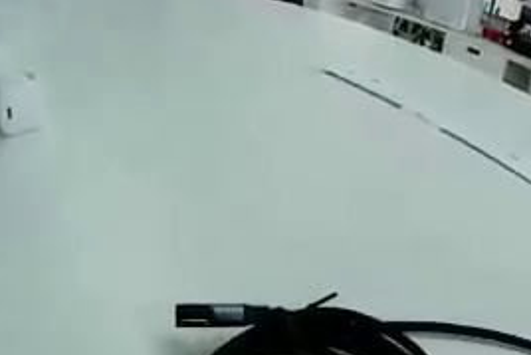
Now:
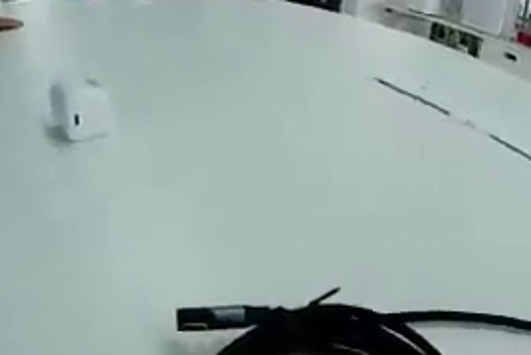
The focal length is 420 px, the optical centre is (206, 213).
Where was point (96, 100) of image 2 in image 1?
[31, 93]
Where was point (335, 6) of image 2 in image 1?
[298, 0]
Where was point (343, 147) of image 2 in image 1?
[291, 140]
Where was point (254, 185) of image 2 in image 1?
[193, 179]
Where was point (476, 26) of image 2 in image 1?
[440, 21]
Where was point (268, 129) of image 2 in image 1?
[213, 122]
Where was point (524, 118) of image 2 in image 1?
[484, 112]
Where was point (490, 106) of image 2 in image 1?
[449, 100]
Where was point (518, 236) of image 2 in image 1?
[472, 233]
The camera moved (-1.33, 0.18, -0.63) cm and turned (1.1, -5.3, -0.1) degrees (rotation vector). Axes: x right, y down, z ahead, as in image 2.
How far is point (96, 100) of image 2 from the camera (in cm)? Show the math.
In image 1: (31, 93)
Lens distortion: too large to triangulate
Depth by eye ≈ 27.7 cm
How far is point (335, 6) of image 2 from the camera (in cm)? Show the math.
In image 1: (298, 0)
Lens distortion: too large to triangulate
Depth by eye ≈ 265.4 cm
